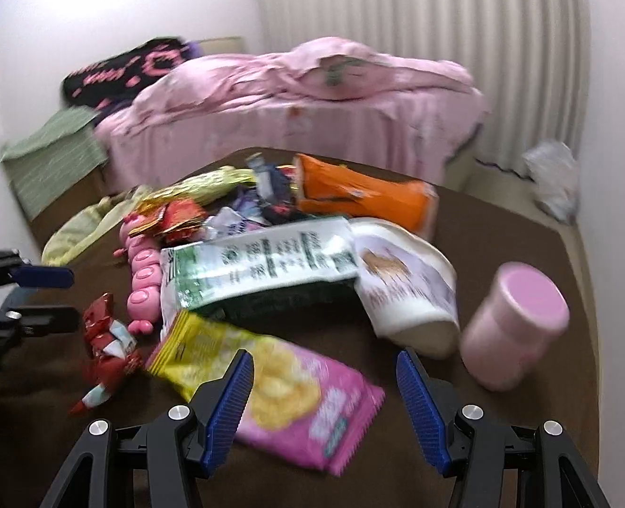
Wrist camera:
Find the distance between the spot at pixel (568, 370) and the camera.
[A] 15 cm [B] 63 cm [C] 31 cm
[A]

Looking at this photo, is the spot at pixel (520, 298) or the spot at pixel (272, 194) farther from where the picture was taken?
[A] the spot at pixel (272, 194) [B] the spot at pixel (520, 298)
[A]

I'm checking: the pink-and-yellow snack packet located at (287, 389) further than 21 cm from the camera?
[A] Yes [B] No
[B]

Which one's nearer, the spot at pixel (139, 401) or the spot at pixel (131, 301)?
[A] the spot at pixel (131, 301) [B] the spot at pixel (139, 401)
[B]

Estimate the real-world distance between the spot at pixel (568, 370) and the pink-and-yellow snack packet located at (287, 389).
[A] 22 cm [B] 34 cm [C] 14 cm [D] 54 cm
[A]

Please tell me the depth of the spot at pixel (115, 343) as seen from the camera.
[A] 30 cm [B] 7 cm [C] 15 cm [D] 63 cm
[C]

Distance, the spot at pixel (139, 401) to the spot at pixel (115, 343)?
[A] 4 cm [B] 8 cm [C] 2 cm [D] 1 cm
[A]

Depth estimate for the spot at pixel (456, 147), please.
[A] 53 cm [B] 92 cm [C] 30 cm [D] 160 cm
[B]

